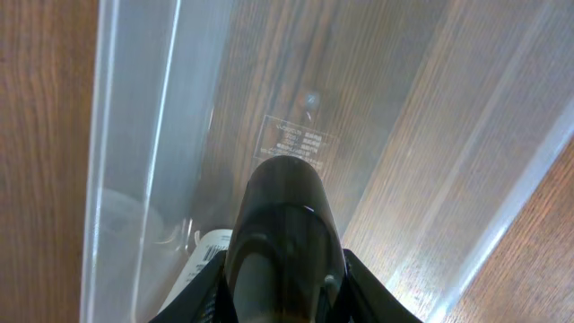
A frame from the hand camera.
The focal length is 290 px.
| fingertip move to the container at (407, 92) (mm; count right and down and forward as positive) | [73, -33, 106] |
